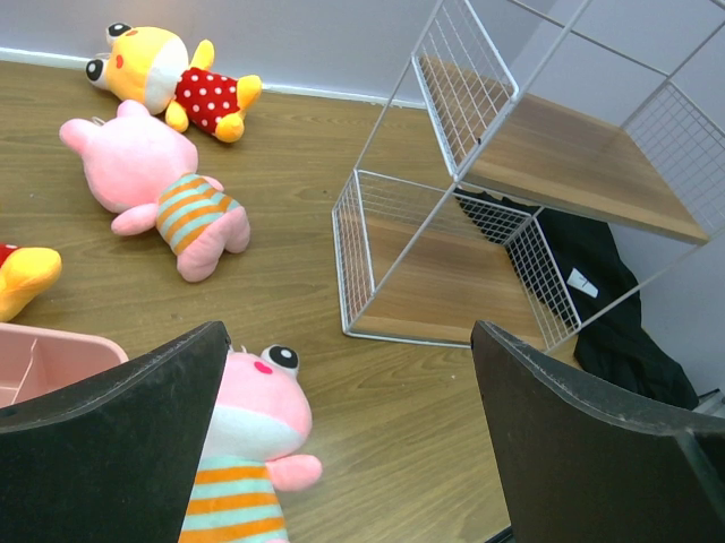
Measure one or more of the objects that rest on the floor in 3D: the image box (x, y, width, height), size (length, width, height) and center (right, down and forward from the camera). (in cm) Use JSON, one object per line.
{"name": "pink plush toy", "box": [60, 101, 190, 181], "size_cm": [19.2, 10.4, 8.6], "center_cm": [-21.4, -8.0, 46.7]}

